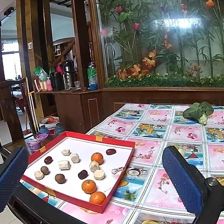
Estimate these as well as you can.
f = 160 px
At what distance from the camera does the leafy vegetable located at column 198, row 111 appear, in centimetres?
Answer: It's 61.7 centimetres away.
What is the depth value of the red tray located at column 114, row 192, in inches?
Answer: I'd say 12.9 inches.
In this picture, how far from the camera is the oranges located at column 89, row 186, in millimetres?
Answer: 318 millimetres, roughly.
